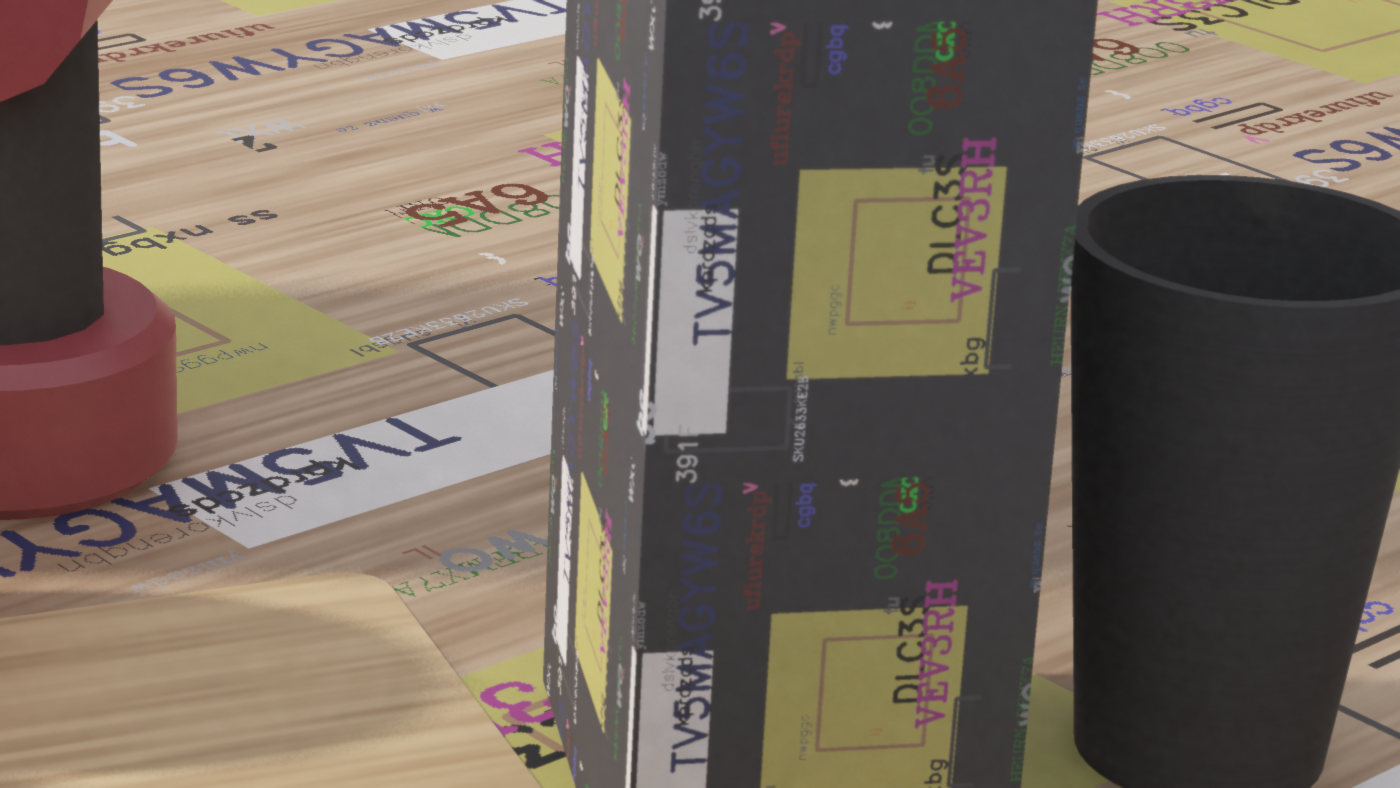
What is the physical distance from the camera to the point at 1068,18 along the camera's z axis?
0.516m

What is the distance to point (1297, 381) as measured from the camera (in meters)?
0.577

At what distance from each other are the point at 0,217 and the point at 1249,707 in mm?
272

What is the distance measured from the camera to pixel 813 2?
50.7 cm

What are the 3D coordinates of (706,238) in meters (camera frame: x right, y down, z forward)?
(0.001, -0.024, 0.519)

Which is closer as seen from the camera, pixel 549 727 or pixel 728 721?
pixel 728 721

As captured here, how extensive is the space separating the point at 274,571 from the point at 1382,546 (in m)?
0.237

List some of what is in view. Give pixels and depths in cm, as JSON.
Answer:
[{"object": "cup", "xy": [1226, 471], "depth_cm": 58.6}]

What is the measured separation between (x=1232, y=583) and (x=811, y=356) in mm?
108

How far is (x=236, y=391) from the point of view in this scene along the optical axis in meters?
0.776

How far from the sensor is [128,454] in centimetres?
71.3

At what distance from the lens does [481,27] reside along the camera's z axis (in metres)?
1.047

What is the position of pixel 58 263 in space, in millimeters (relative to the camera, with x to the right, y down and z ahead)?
(-133, -27, 702)

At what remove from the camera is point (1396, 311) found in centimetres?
57.7

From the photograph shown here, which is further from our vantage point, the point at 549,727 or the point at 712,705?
the point at 549,727

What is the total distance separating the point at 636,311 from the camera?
53.6cm

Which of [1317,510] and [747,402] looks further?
[1317,510]

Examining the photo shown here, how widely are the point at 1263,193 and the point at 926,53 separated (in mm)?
136
